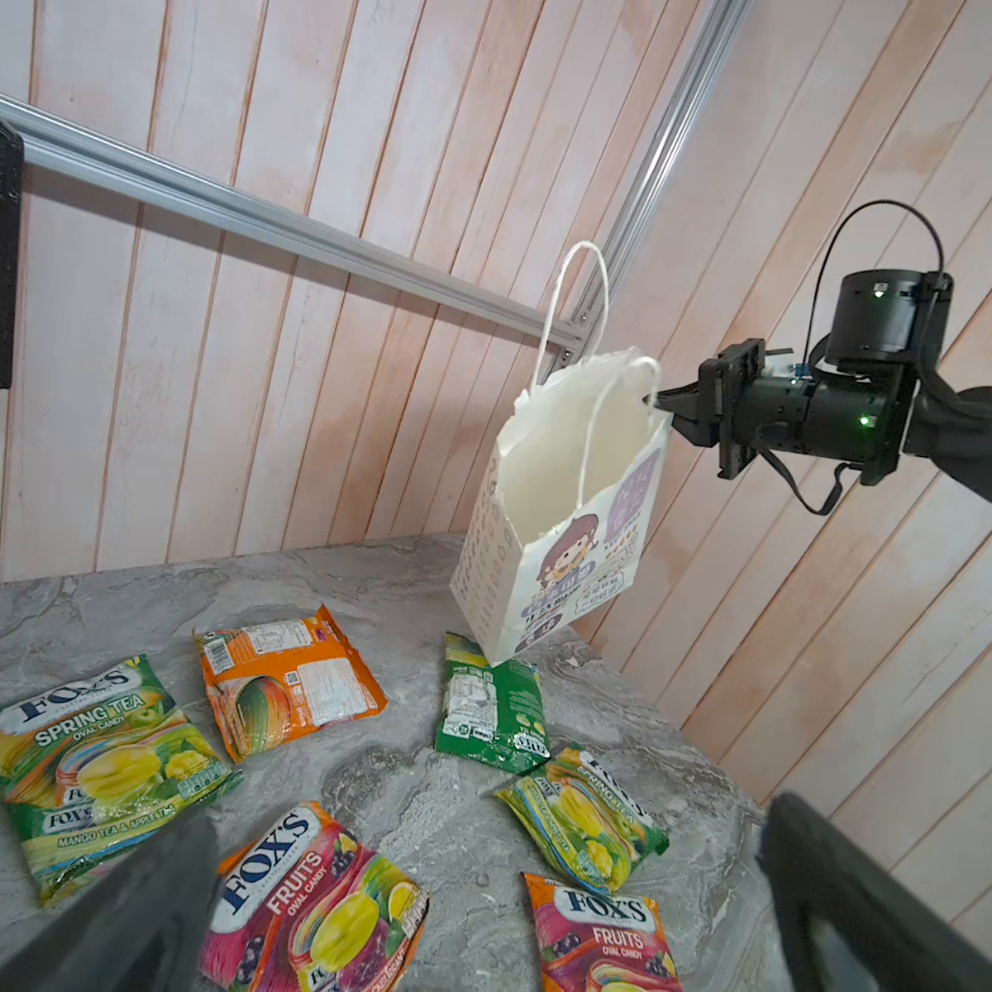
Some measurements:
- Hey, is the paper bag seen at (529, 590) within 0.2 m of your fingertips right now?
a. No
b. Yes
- a.
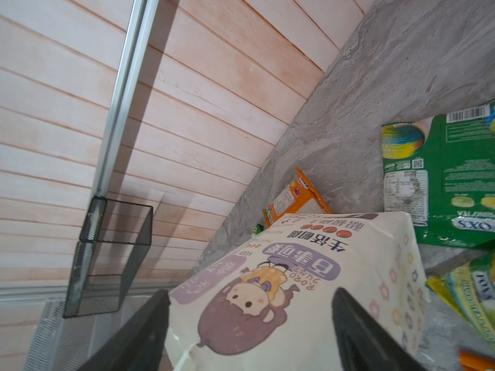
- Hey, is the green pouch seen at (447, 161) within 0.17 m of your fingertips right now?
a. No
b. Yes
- a.
